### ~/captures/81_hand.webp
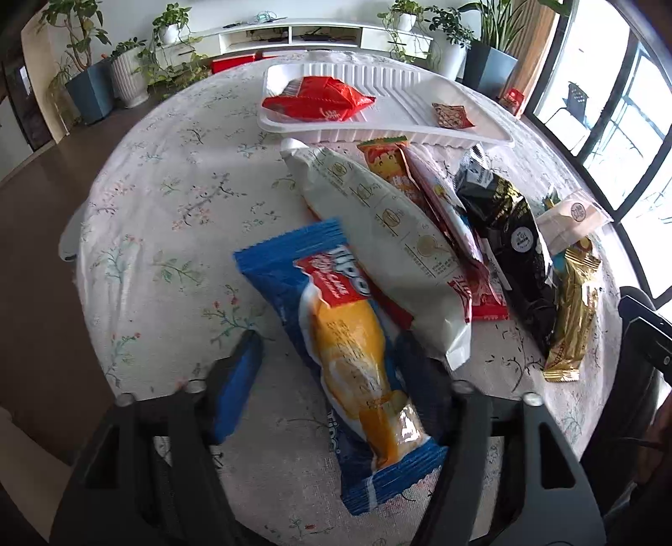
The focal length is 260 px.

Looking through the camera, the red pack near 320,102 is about 17.0 centimeters away.
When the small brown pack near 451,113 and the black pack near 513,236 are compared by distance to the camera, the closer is the black pack.
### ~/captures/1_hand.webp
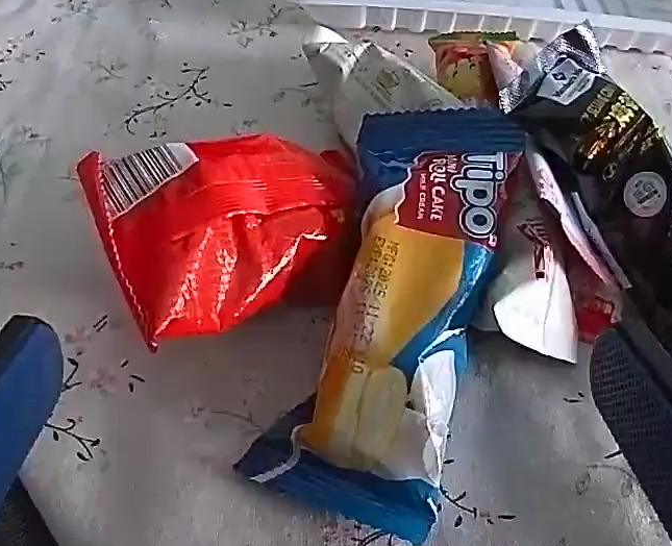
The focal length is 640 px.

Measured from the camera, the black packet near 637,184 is 18.8 centimeters away.
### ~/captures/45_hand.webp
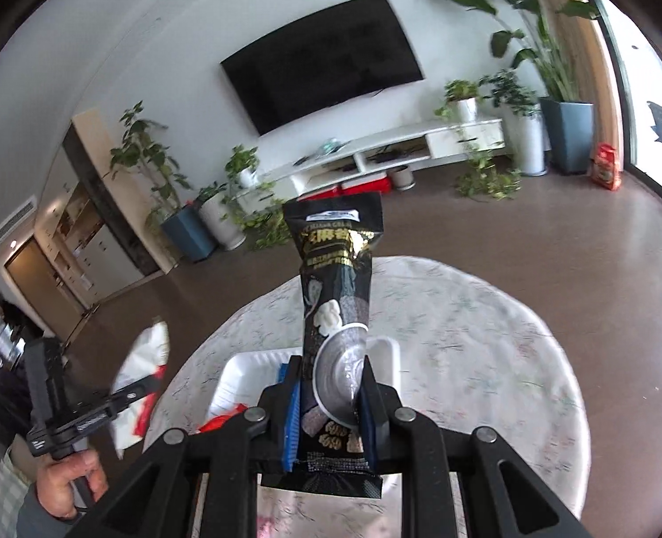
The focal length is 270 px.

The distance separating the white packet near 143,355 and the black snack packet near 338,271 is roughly 21.5 centimeters.
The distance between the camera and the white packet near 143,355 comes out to 20.2 centimeters.
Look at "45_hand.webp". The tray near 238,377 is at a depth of 39.0 centimeters.
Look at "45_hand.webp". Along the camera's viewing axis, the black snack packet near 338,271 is 11.5 centimeters out.
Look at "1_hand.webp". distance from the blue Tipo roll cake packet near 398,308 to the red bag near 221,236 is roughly 4.8 centimeters
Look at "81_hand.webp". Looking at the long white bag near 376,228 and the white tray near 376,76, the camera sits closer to the long white bag.
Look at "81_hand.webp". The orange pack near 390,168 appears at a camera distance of 16.2 centimeters.
